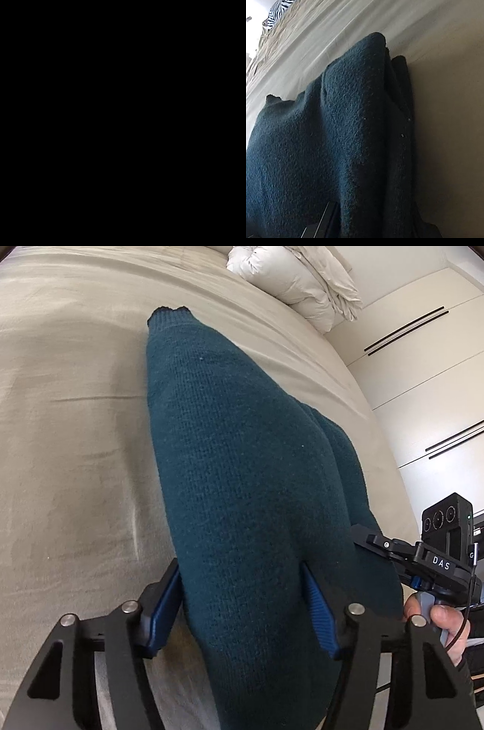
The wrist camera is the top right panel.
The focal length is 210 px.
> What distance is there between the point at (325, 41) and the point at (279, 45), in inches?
20.0 in or so.
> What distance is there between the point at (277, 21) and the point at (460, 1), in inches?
58.0 in or so.
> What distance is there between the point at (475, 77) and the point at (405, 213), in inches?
4.0 in or so.
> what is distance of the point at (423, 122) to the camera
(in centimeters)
Estimated at 14.1 cm.
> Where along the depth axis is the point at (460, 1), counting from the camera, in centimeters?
The camera is 16.6 cm from the point at (460, 1).
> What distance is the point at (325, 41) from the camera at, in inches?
About 13.4 in.
